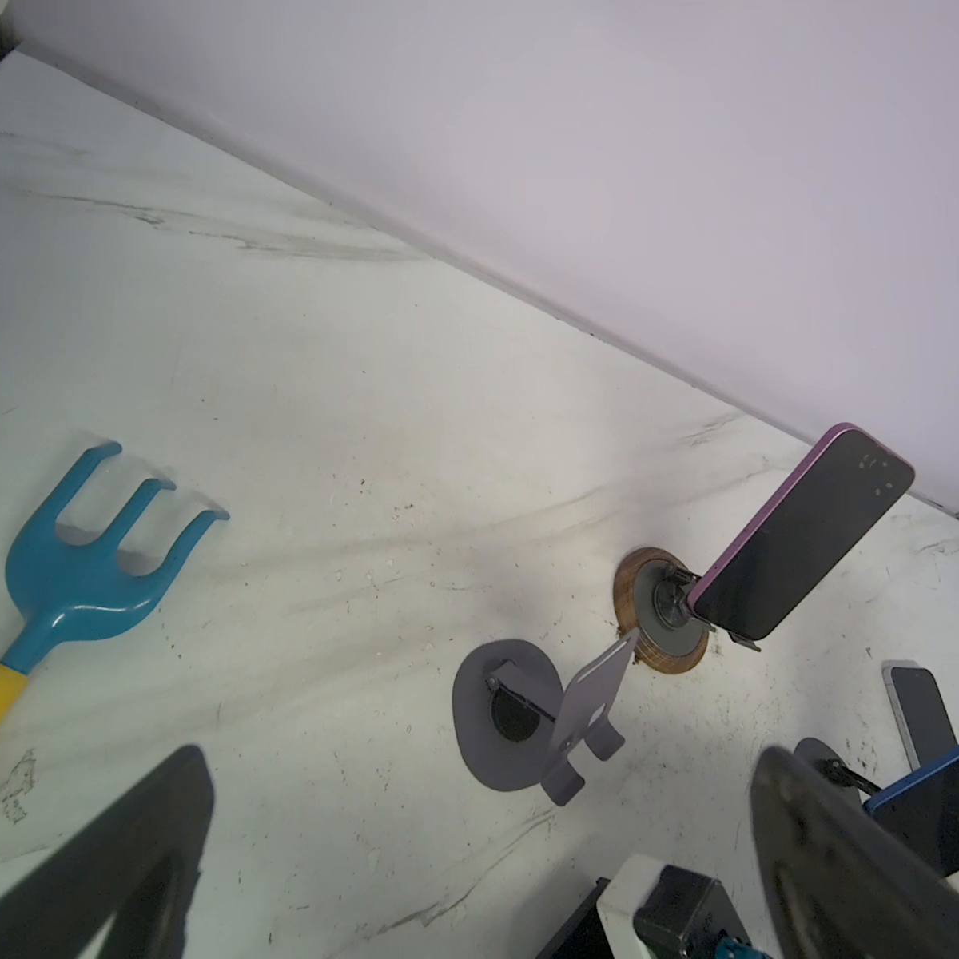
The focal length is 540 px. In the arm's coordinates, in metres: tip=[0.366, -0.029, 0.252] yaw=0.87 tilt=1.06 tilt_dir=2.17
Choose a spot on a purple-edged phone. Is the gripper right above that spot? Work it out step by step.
Purple-edged phone: pixel (849, 481)
Spot straight below the gripper: (287, 798)
Offset right in the picture ≈ 0.274 m
Offset up in the picture ≈ 0.156 m
Picture right, in the arm's axes = (cos(yaw), sin(yaw)) = (cos(0.87), sin(0.87)) = (0.645, 0.764)
Picture up, in the arm's axes = (-sin(yaw), cos(yaw)) = (-0.764, 0.645)
Move = offset right × picture right + offset up × picture up = 0.274 × (0.645, 0.764) + 0.156 × (-0.764, 0.645) = (0.058, 0.310) m
Target = tip + move = (0.366, -0.029) + (0.058, 0.310) = (0.424, 0.281) m
Length of the move = √(0.058² + 0.310²) = 0.315 m
Lined up (within 0.02 m)? 0.315 ≥ 0.02, so no
